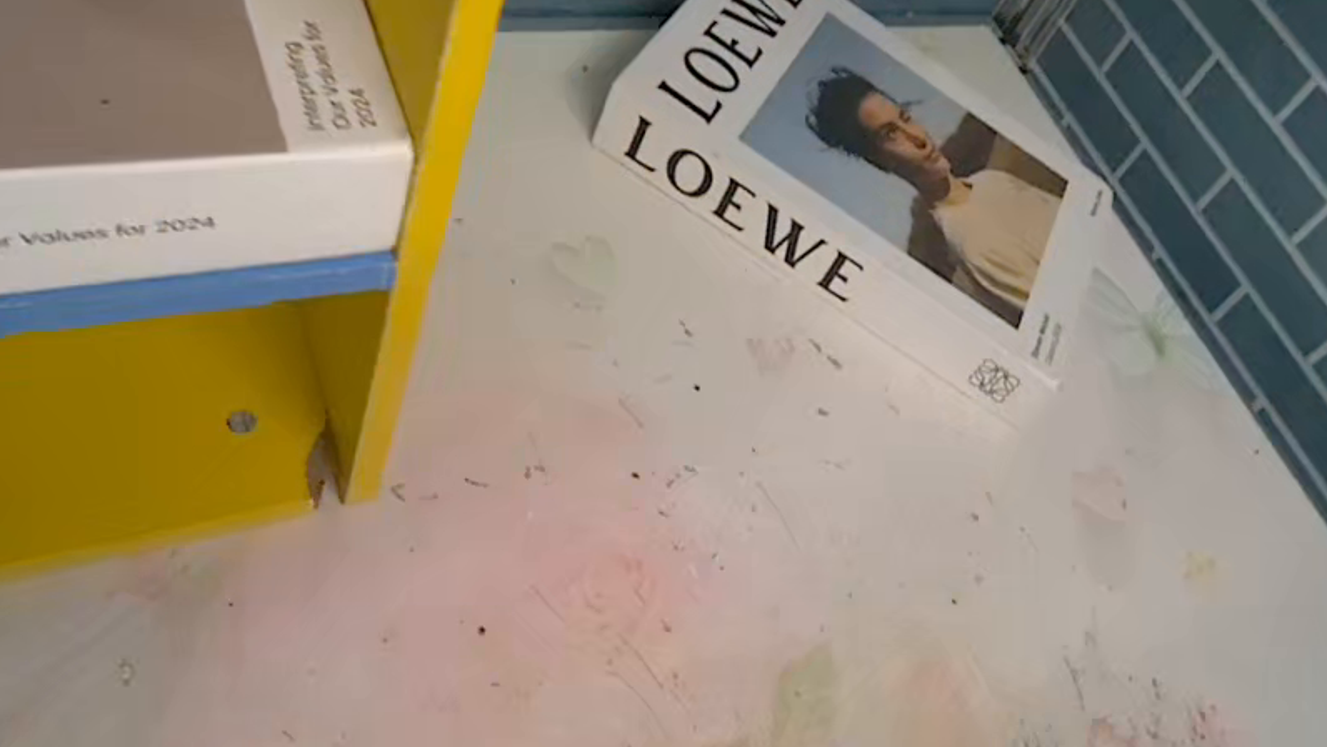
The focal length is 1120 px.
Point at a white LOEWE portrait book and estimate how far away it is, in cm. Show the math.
Pixel: (859, 172)
Opposite edges: (658, 31), (1071, 320)
Apparent size = sqrt((1071 - 658)**2 + (320 - 31)**2) = 504 px
Actual size ~ 26.9 cm
Distance from the camera = focal length * actual size / apparent size = 1120 * 26.9 / 504 = 59.8 cm
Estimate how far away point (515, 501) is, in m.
0.466
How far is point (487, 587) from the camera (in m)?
0.440
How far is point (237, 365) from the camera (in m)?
0.437
